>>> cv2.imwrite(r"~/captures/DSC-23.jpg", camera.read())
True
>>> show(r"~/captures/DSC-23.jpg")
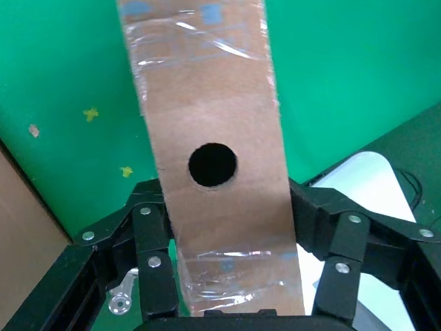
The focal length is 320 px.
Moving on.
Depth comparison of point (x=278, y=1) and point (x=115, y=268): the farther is point (x=278, y=1).
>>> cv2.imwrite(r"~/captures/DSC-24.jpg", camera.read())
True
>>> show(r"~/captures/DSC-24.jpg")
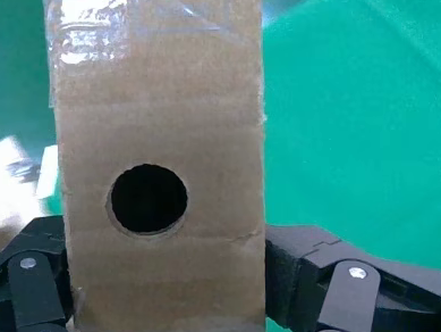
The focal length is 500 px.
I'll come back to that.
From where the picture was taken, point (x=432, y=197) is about 26.5 in away.
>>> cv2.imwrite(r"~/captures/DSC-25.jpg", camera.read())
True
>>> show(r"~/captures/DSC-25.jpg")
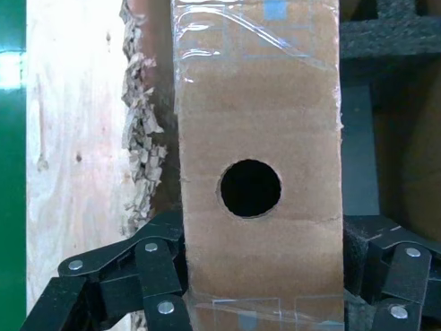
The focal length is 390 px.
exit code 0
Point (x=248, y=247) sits 4.9 in from the camera.
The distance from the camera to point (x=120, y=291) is 4.5 in.
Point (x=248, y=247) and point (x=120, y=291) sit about 1.6 in from each other.
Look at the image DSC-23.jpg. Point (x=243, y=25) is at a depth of 4.5 in.
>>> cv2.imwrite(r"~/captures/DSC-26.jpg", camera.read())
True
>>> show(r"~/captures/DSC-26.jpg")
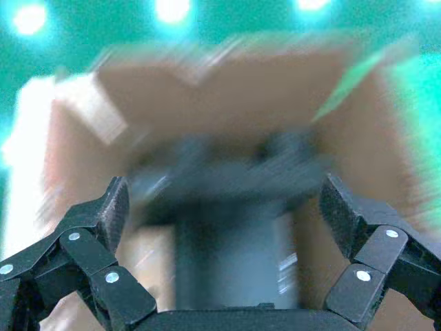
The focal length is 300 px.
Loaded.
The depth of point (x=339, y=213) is 5.3 in.
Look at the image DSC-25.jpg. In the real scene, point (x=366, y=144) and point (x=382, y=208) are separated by 3.4 in, point to point.
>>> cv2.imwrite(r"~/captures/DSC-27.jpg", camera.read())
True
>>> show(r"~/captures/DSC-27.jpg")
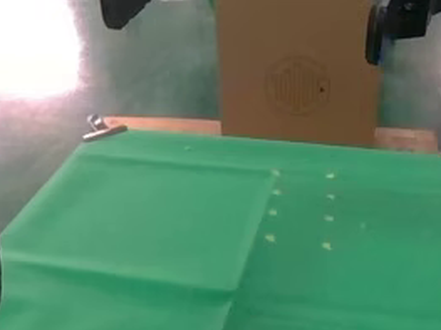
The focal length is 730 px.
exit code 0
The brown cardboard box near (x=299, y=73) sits 74.2 in from the camera.
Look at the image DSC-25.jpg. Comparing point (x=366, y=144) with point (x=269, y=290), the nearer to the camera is point (x=269, y=290).
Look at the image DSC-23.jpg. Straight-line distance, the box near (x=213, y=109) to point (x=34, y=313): 3.3 in.
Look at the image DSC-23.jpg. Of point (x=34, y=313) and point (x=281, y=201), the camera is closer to point (x=34, y=313).
